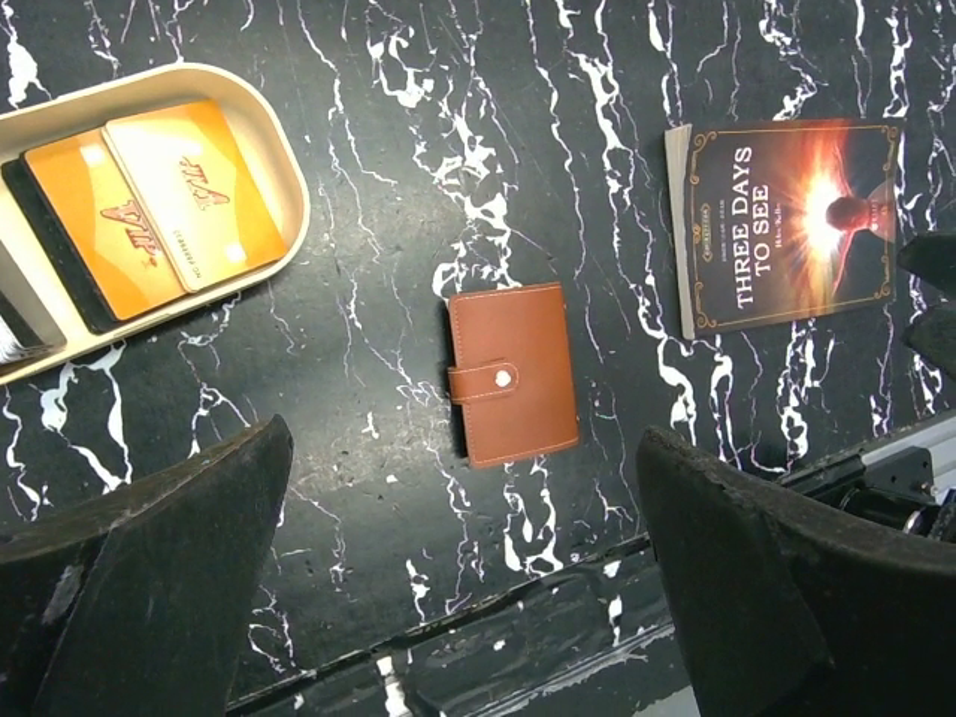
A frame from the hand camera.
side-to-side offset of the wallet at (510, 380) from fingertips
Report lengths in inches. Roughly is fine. Close to 1 inch to the right.
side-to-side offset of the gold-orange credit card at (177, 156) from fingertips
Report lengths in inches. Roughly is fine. Close to 6 inches to the left.
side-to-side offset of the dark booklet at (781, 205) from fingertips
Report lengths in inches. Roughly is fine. Close to 9 inches to the right.
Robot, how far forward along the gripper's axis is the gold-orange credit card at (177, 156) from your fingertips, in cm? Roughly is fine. About 18 centimetres along the axis.
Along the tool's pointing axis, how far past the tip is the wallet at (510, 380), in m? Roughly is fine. Approximately 0.14 metres.
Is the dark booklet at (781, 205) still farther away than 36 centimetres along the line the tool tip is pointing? no
